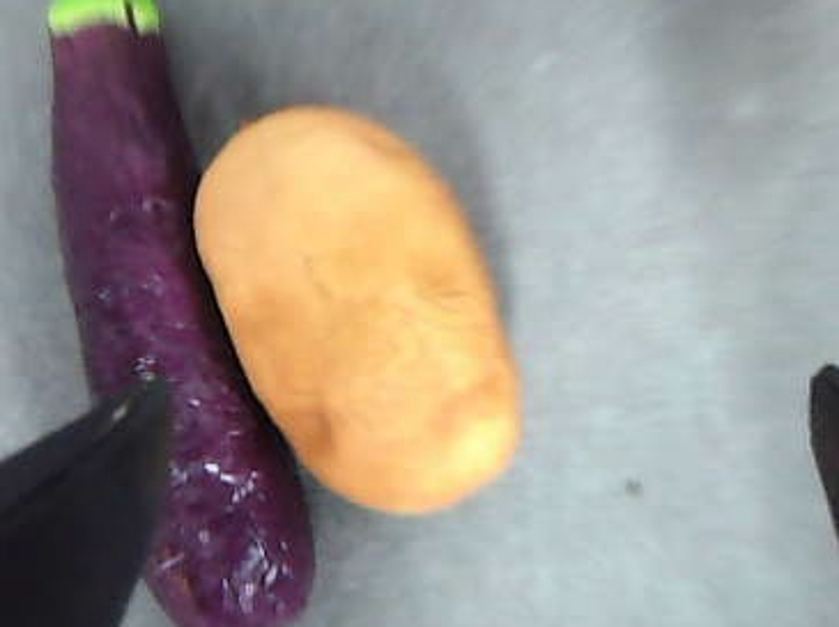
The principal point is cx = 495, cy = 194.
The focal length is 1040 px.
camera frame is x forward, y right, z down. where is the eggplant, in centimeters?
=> (23.0, -5.8, 8.2)
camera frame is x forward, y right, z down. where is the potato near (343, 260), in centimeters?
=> (22.1, -3.2, 1.4)
